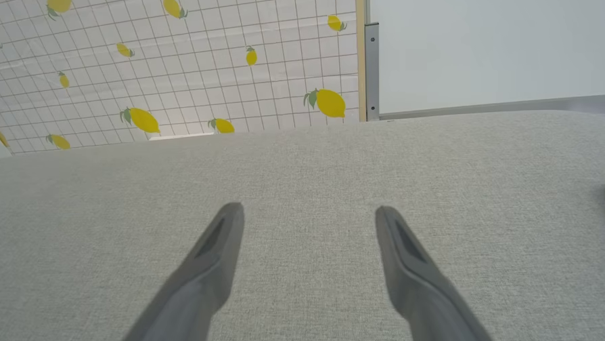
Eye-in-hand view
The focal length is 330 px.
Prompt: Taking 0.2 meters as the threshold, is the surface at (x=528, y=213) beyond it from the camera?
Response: Yes

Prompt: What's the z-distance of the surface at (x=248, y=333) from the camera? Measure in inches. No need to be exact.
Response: 9

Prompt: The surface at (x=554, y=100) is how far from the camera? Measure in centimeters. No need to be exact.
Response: 111

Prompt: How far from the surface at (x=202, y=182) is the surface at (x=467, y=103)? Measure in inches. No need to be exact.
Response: 41

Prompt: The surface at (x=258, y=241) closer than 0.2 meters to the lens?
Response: No

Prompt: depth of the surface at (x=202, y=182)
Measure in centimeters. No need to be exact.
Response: 38

